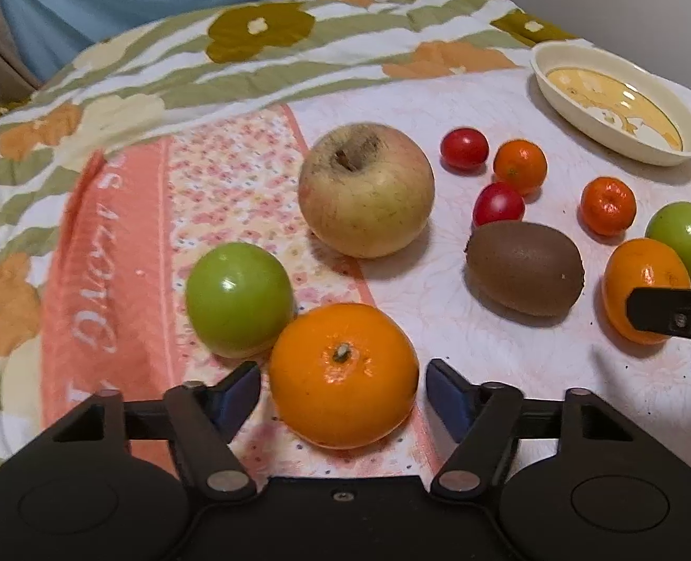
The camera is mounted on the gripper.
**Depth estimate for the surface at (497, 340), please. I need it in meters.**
0.189 meters

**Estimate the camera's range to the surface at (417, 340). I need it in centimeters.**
19.2 centimeters

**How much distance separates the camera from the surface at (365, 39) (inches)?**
27.9 inches

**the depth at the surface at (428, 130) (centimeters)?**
28.5 centimeters

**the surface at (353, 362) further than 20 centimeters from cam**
No

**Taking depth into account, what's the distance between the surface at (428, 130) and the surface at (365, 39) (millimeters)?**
574 millimeters

